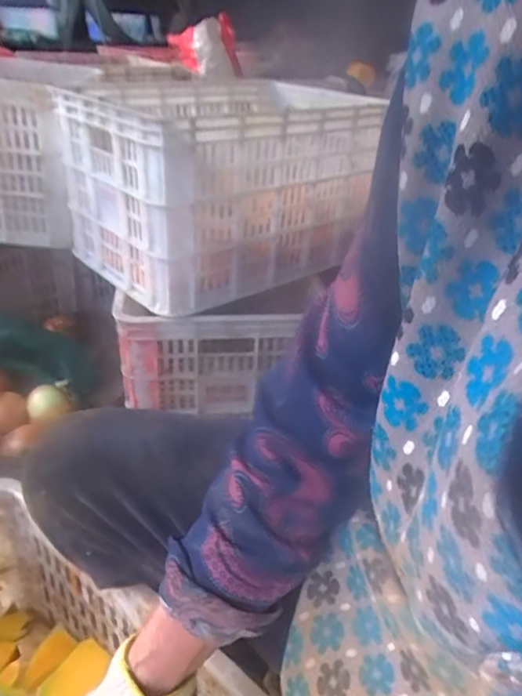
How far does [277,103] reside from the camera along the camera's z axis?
3.633 ft

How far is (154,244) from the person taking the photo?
780 millimetres

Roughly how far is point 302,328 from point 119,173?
554 mm

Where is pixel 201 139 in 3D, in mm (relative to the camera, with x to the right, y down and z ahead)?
(-77, -269, 679)

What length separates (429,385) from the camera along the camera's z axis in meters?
0.214

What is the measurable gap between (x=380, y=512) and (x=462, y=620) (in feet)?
0.263

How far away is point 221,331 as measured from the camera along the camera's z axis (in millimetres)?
855

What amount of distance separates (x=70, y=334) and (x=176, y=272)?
0.596 metres

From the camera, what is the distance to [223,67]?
3.872 feet

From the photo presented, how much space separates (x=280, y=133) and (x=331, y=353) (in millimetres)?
593

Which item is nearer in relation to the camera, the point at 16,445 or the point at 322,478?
the point at 322,478

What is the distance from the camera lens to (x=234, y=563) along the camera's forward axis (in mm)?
329

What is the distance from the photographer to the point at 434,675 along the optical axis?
10.81 inches

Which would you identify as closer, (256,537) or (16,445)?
(256,537)

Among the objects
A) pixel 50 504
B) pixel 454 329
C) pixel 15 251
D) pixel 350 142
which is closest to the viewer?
pixel 454 329

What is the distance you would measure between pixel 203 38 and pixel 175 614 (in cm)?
121.6

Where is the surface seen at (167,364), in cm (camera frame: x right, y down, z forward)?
(-15.7, 2.7, 88.5)

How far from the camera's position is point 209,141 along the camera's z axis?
69.7cm

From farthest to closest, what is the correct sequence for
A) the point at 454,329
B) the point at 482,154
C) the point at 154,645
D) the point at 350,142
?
the point at 350,142 > the point at 154,645 > the point at 454,329 > the point at 482,154

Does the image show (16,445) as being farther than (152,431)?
Yes

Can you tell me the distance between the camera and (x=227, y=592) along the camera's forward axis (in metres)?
0.329

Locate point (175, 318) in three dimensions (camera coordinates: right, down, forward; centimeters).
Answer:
(-13.2, -4.6, 82.3)

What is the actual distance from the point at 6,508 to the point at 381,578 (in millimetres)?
401
